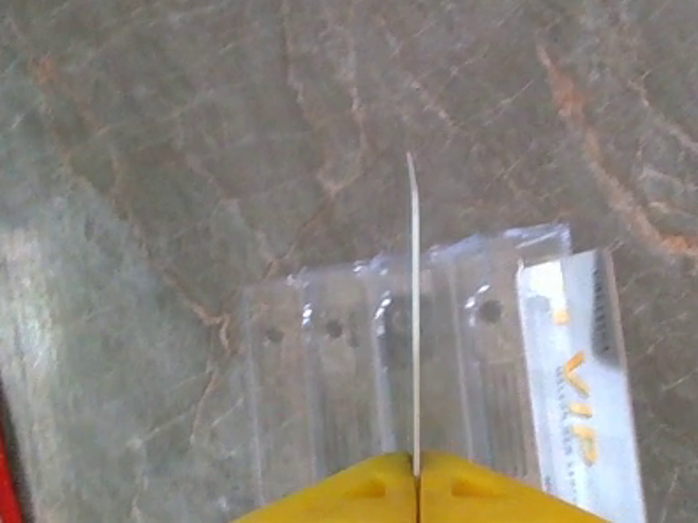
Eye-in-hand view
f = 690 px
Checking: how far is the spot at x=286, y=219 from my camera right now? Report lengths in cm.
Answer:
27.3 centimetres
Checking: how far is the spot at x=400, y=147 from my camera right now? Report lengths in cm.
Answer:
27.2 centimetres
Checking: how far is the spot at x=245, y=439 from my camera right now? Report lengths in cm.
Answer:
26.6 centimetres
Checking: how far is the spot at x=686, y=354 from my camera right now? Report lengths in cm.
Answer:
25.8 centimetres
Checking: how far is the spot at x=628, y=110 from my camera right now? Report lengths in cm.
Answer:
26.8 centimetres
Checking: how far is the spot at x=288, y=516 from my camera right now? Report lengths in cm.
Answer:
7.5 centimetres
